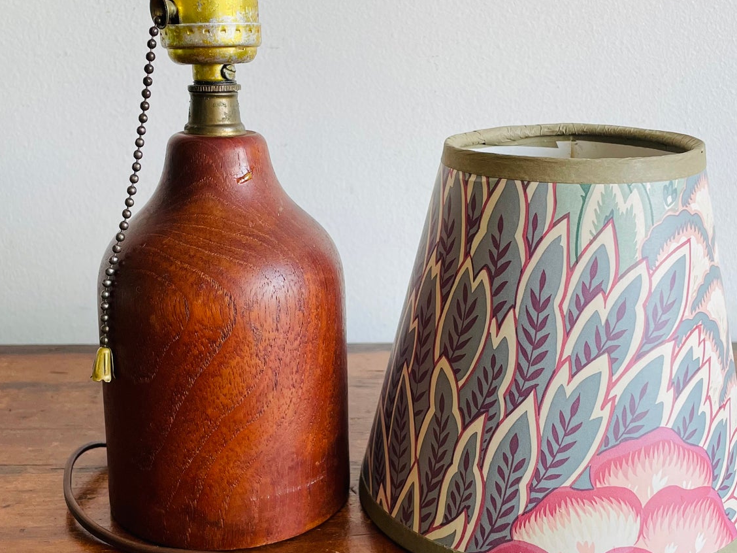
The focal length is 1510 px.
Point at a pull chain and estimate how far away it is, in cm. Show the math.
Location: (124, 223)
Edge pixels: (98, 382), (154, 26)
Size in the image = √((154 - 98)² + (382 - 26)²) = 360 px
Actual size ≈ 14.0 cm
Depth = focal length × actual size / size in the image = 1510 × 14.0 / 360 = 58.7 cm
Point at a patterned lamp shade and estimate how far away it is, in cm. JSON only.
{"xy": [563, 364], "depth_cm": 54.1}
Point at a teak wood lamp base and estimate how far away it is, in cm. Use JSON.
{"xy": [216, 288], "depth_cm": 57.2}
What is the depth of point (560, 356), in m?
0.541
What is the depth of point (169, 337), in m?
0.576
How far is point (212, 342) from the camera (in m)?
0.575
